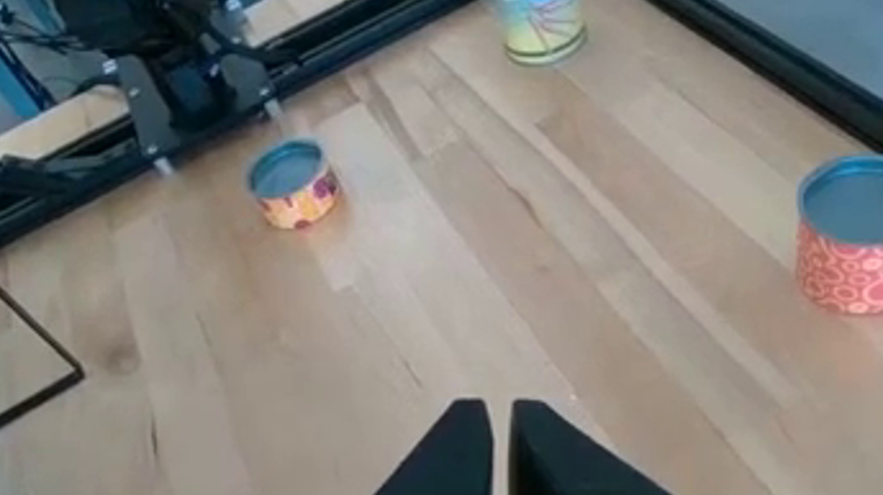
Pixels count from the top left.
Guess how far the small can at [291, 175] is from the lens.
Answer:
roughly 61.2 centimetres
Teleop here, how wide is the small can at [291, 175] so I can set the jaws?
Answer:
roughly 5.7 centimetres
